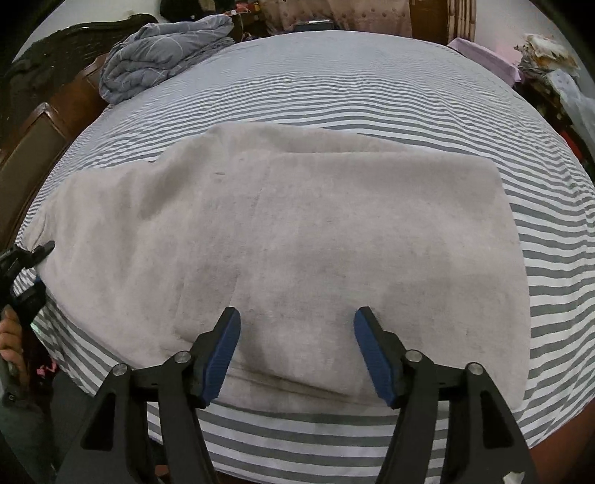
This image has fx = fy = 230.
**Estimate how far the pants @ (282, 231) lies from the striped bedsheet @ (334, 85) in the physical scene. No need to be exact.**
31 centimeters

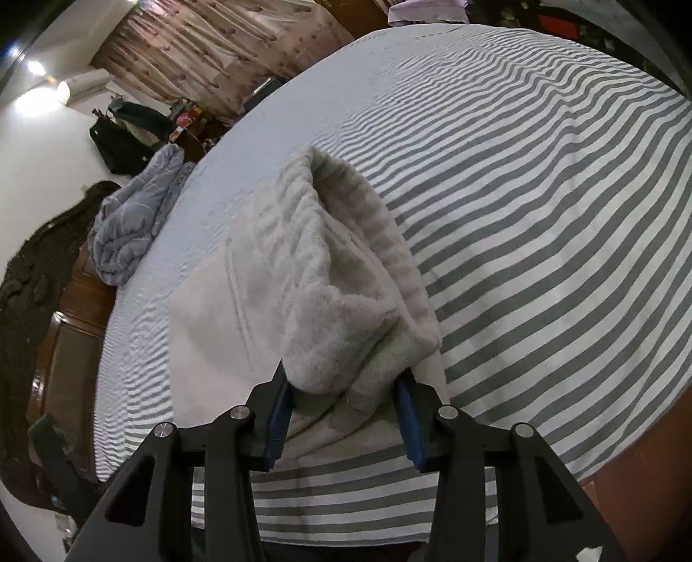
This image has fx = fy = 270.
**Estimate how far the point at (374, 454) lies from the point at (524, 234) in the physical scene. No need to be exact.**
17 centimeters

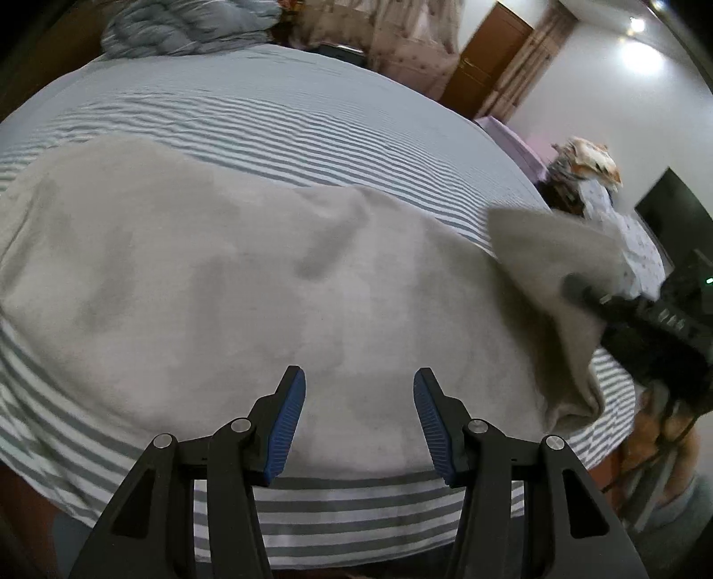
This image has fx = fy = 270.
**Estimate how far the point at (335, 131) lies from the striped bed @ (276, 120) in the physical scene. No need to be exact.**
10 centimeters

